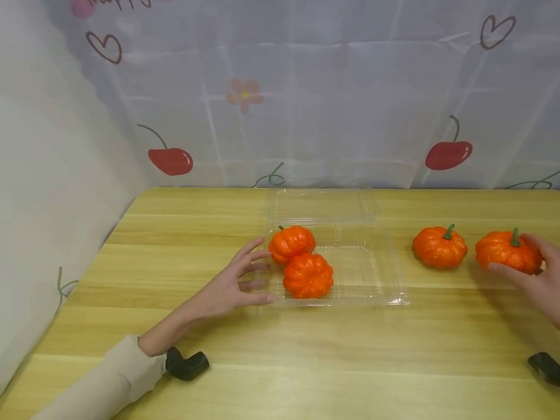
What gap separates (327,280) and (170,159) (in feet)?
1.50

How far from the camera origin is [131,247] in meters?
0.57

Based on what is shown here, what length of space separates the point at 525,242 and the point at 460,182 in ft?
0.85

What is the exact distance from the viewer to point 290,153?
612 millimetres

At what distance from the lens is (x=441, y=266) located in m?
0.46

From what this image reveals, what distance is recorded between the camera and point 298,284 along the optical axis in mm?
421

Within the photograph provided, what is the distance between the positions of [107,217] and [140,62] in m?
0.34

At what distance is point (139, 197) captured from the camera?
0.67m

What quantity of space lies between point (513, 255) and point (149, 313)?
0.56 m

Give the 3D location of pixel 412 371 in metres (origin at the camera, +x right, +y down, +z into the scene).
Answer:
(0.178, 0.241, 0.369)

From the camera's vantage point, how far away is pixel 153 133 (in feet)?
1.92

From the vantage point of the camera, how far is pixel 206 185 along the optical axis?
0.69 meters

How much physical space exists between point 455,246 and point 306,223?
26.9cm

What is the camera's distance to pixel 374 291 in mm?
455

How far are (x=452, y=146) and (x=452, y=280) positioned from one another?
11.99 inches

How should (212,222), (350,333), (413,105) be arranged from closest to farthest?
(350,333), (413,105), (212,222)

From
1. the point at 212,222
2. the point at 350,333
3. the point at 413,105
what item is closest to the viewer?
the point at 350,333

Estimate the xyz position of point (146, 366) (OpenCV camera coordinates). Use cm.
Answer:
(-15.8, 20.7, 33.6)

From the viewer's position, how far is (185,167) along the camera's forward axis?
25.84 inches

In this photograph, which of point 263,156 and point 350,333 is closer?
point 350,333

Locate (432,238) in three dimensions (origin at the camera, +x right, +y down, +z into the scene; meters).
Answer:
(0.263, 0.054, 0.471)

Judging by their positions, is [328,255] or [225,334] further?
[328,255]

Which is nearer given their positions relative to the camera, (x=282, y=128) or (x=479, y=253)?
(x=479, y=253)
